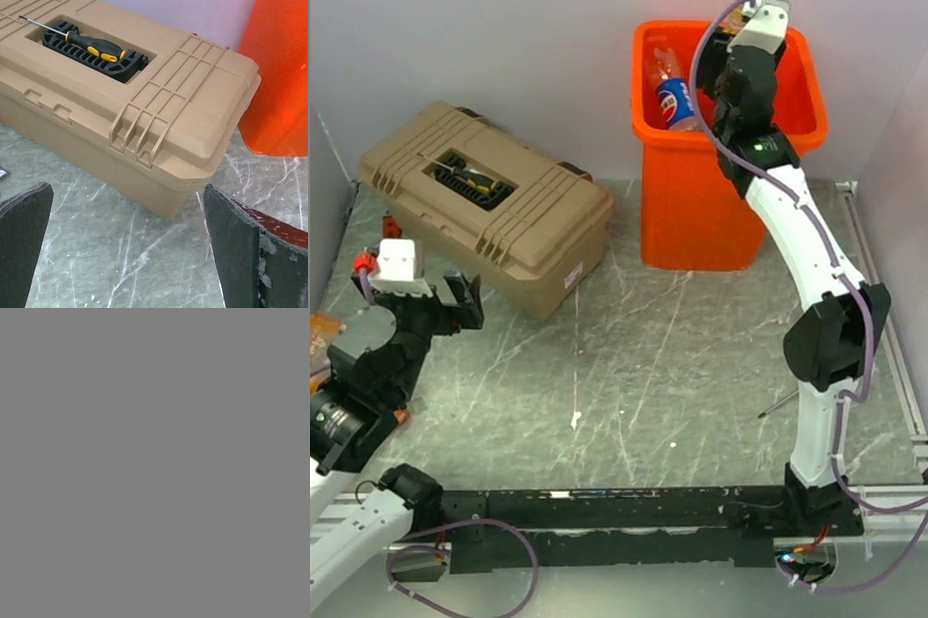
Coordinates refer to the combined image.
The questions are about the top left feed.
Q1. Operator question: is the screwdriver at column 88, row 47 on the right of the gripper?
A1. Nope

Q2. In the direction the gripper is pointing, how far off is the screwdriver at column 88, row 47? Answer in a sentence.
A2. Along the tool axis, the screwdriver at column 88, row 47 sits beyond the tool tip by 27.1 centimeters.

